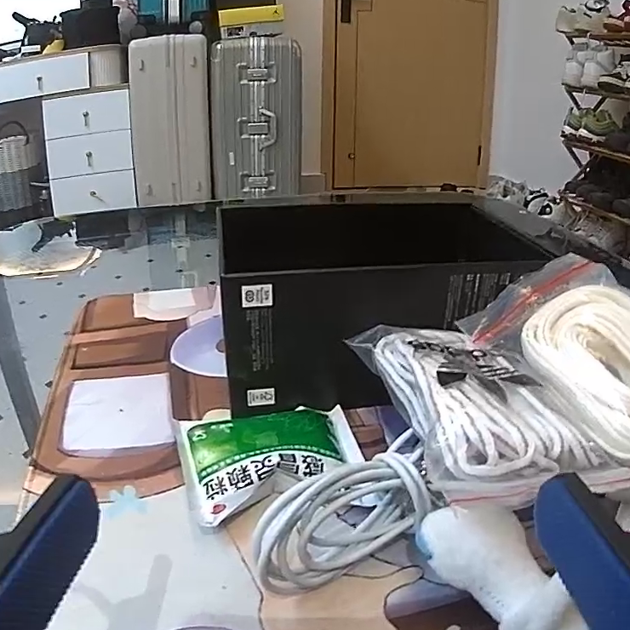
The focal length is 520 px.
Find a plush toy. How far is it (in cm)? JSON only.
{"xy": [480, 552], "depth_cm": 14.4}
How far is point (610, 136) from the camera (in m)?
1.538
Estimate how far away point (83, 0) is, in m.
1.749
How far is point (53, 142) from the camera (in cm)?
171.4
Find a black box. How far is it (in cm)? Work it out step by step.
Position in the image: (310, 276)
Opposite edges: (223, 310), (495, 297)
Apparent span = sqrt((495 - 223)**2 + (310 - 297)**2) = 272 px
Real span ~ 12.4 cm
Distance = focal length * real span / apparent span = 520 * 12.4 / 272 = 23.7 cm
